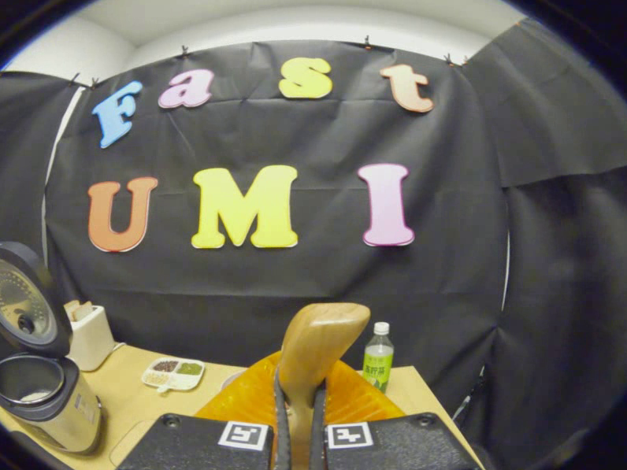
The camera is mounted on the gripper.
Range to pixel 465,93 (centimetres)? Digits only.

79.5

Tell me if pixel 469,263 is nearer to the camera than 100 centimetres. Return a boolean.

true

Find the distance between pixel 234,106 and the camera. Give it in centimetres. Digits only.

81.2

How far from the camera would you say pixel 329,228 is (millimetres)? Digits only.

810

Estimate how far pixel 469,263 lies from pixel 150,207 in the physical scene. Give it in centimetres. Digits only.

115.1

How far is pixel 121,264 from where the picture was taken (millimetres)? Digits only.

734

